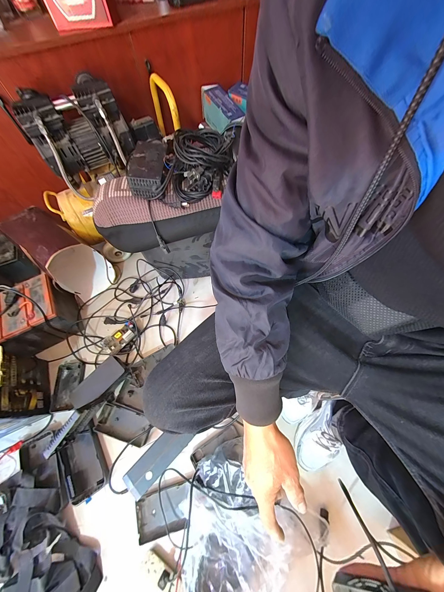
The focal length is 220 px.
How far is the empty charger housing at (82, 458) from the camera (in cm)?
63.5
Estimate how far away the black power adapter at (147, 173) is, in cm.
61.8
